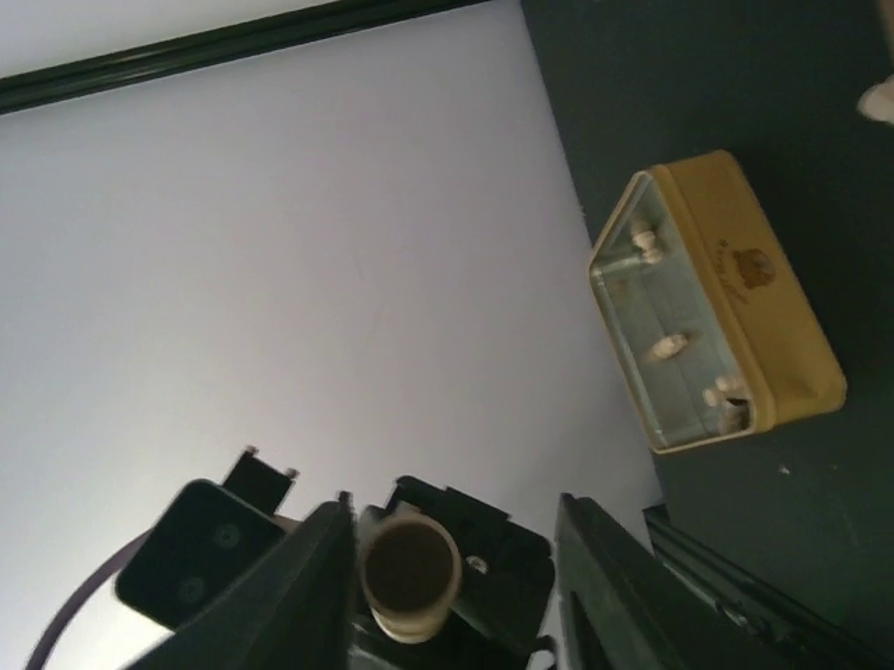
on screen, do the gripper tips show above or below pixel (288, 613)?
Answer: Above
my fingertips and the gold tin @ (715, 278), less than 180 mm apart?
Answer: No
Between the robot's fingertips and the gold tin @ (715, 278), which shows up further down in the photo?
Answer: The robot's fingertips
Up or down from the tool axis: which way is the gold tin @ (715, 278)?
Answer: Down
